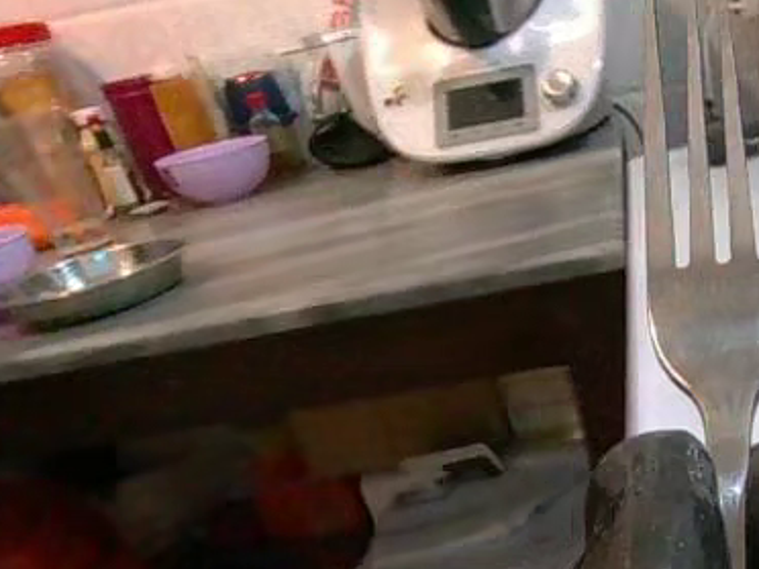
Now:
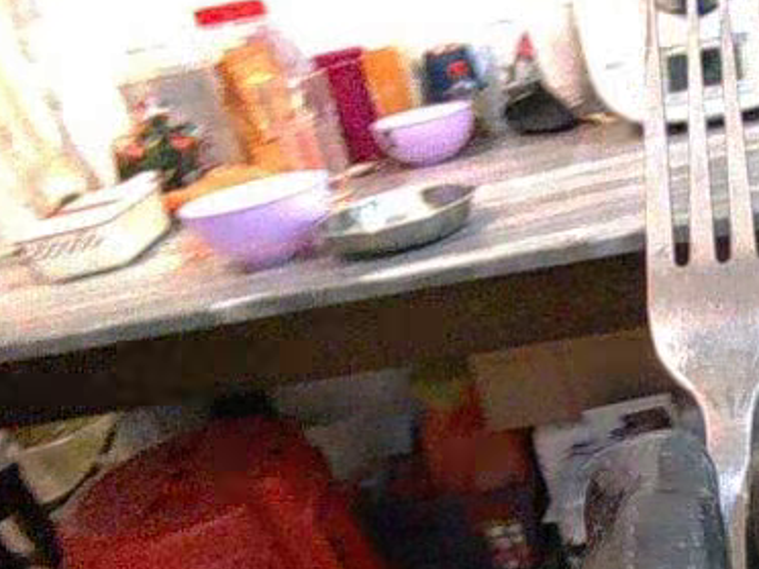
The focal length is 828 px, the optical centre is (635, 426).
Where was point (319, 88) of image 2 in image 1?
[109, 120]
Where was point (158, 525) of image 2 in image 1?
out of view
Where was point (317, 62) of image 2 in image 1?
[106, 91]
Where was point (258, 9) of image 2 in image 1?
[37, 34]
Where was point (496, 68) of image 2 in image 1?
[304, 97]
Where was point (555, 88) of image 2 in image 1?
[363, 120]
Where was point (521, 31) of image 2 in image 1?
[323, 59]
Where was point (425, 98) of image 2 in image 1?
[227, 131]
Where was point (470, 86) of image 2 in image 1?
[274, 118]
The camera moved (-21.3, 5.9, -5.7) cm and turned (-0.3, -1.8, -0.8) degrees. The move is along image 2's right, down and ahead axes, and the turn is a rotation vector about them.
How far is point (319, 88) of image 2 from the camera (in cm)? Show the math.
In image 1: (109, 120)
Lens distortion: small
Corrected for the turn = (109, 120) rotated by (0.3, 1.8, 0.8) degrees = (148, 114)
Shift in x = 148 − 319 = -171 px
Pixels from centre = 148 − 635 = -487 px
Depth = (focal length × move right − pixels from centre × move ahead) ÷ shift = (828 × (-21.3) − (-487) × (-5.7)) ÷ (-171) = (-17636.4 − 2775.9) ÷ (-171) = -20412.3 ÷ (-171) = 119.4 cm
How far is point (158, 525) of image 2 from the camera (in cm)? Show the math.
In image 1: out of view, so can't triangulate
Estimated depth ≈ 91.1 cm
